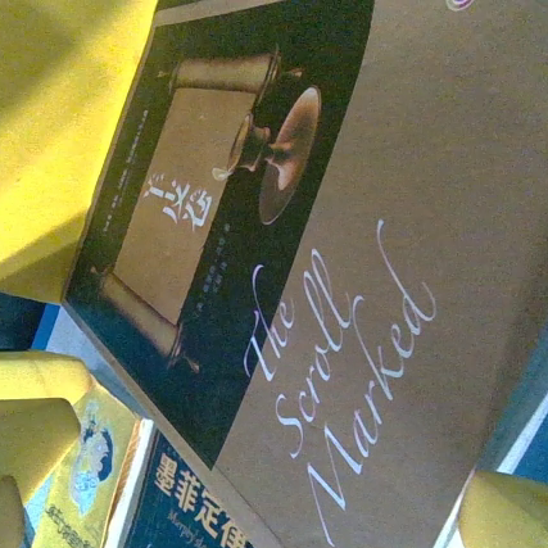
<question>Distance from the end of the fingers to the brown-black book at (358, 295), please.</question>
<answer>2.0 in</answer>
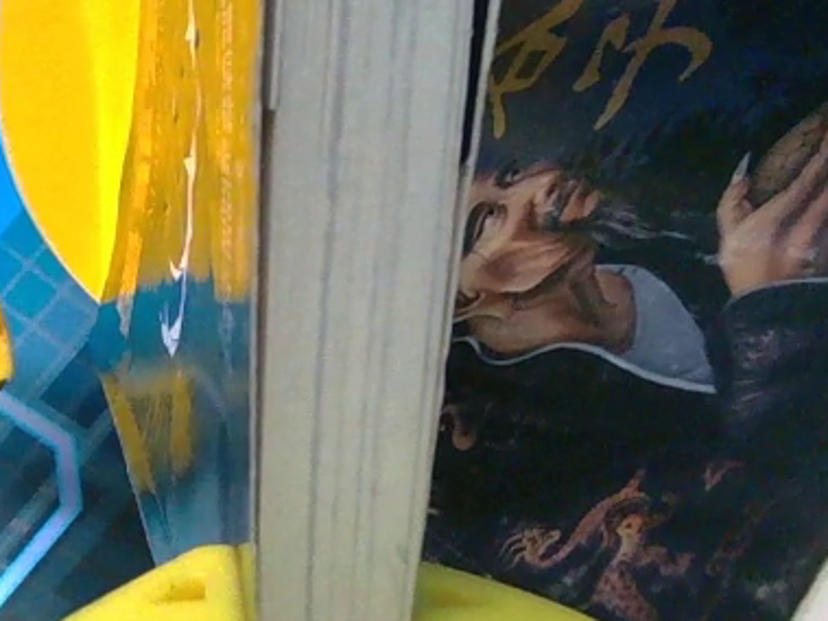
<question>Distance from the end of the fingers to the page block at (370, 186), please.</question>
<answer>2.1 in</answer>
